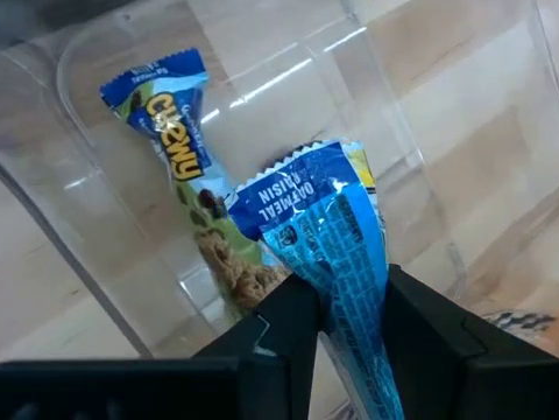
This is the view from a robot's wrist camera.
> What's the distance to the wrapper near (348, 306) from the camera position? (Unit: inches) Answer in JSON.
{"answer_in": 3.4}
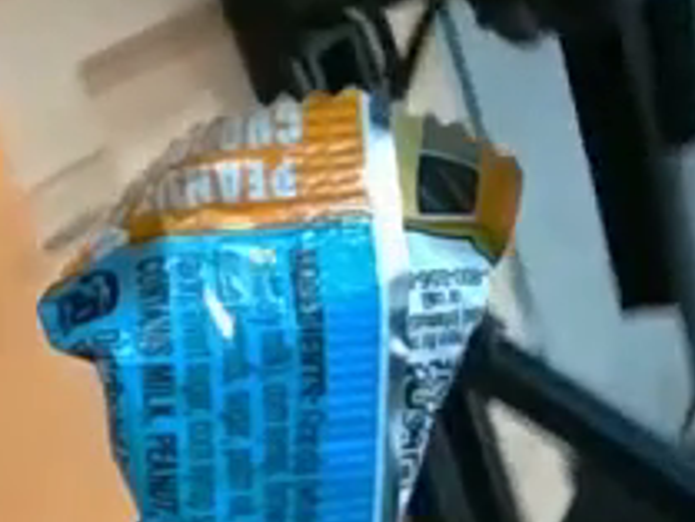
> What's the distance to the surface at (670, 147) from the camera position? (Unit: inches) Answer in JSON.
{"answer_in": 28.4}
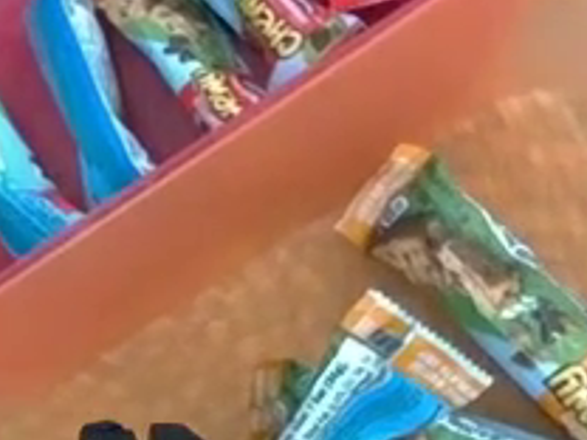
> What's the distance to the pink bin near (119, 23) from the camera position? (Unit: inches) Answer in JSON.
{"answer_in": 14.5}
